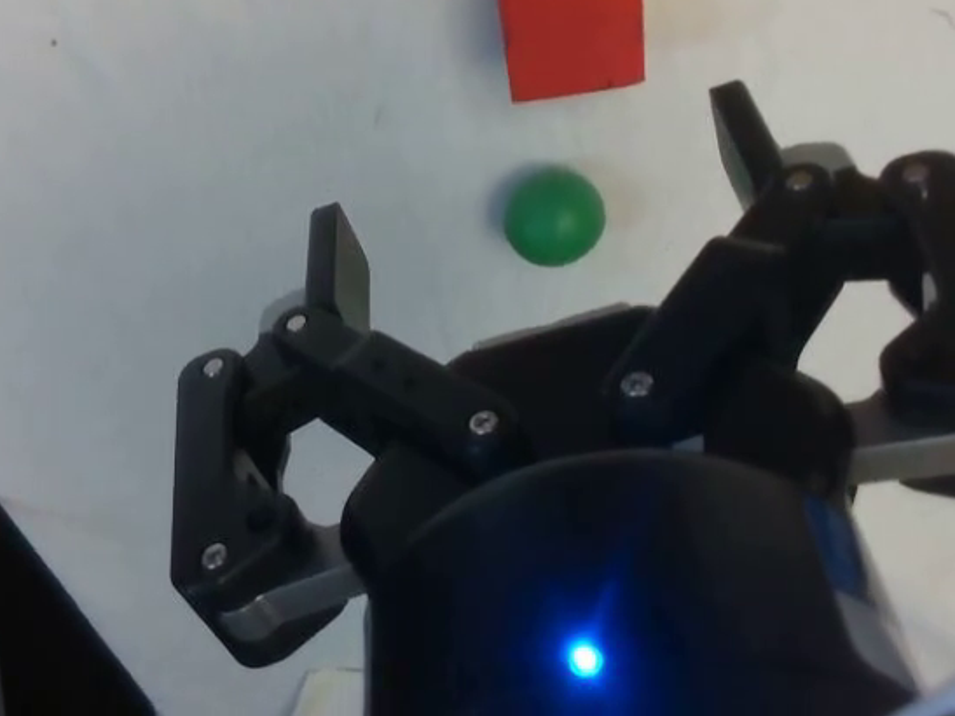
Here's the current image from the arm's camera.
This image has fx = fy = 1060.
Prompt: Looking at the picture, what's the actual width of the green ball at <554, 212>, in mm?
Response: 42 mm

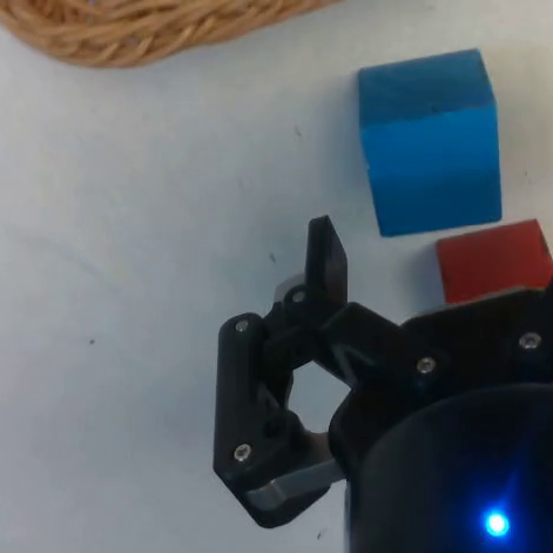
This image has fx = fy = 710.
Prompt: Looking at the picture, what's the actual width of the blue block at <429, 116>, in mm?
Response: 47 mm

